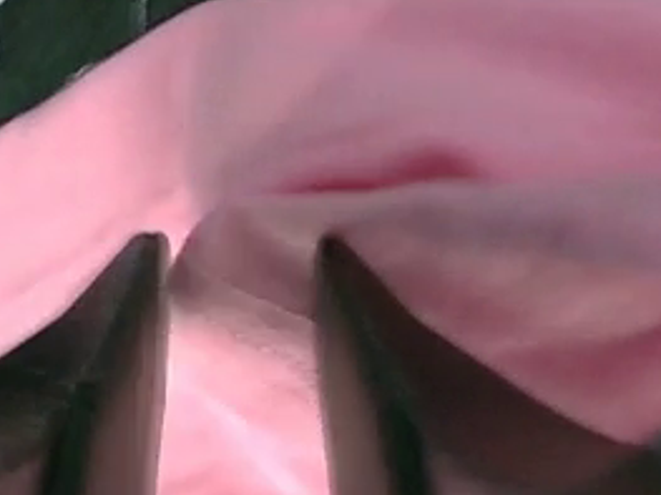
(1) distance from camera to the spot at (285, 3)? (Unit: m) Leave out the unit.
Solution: 0.146
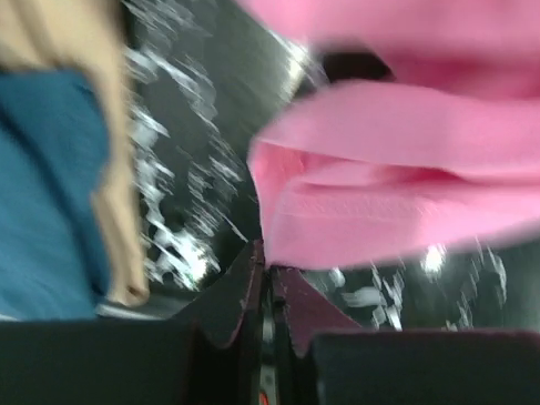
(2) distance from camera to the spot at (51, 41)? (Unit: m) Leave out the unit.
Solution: 0.196
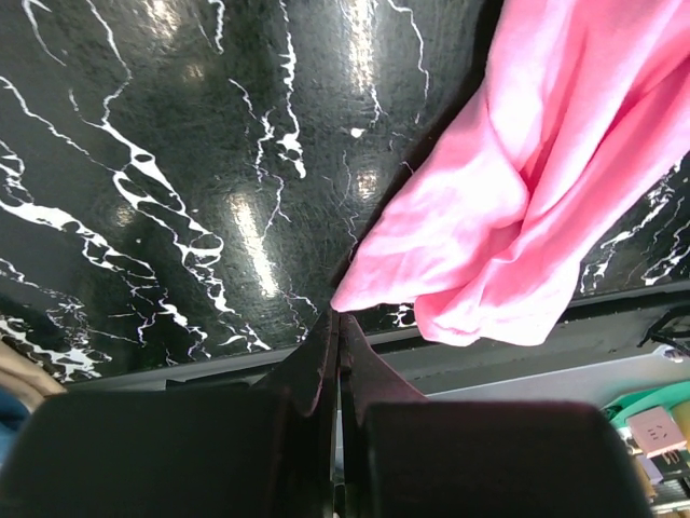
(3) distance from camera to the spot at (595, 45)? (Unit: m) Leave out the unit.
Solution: 0.160
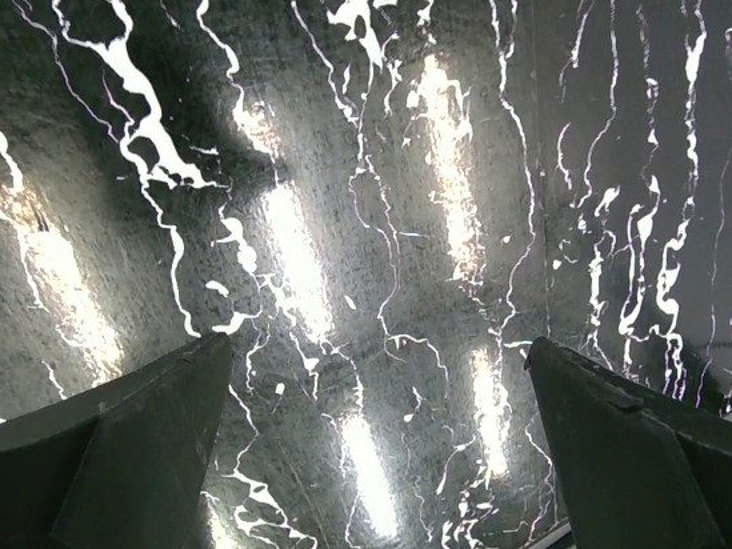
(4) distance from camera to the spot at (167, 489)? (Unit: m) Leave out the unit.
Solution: 0.107
